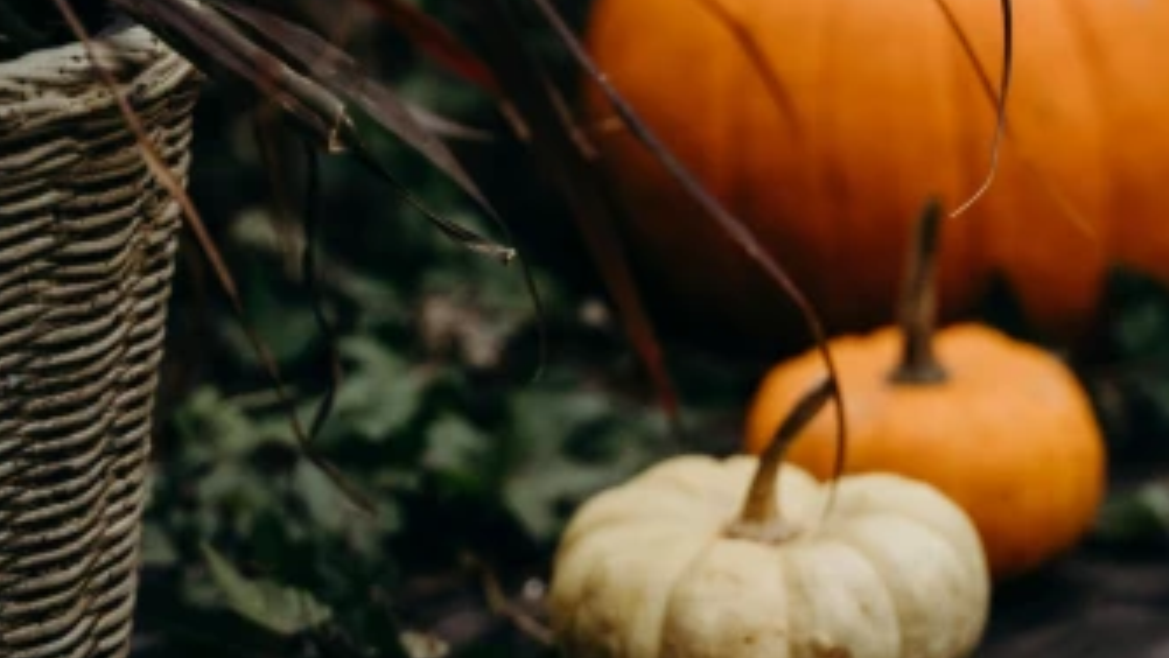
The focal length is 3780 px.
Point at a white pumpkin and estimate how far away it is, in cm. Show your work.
Location: (764, 603)
Edges: (554, 617), (985, 589)
Size in the image = sqrt((985 - 554)^2 + (617 - 589)^2) = 432 px
Actual size: about 9.2 cm
Depth = focal length * actual size / size in the image = 3780 * 9.2 / 432 = 80.5 cm
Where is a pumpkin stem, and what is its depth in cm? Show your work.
Location: (922, 306)
Edges: (915, 386), (929, 201)
Size in the image = sqrt((929 - 915)^2 + (386 - 201)^2) = 186 px
Actual size: about 4.4 cm
Depth = focal length * actual size / size in the image = 3780 * 4.4 / 186 = 89.4 cm
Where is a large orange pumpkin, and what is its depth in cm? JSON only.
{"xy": [911, 106], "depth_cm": 102.5}
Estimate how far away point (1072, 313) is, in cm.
105.4
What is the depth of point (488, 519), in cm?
93.1
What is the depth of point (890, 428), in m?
0.892
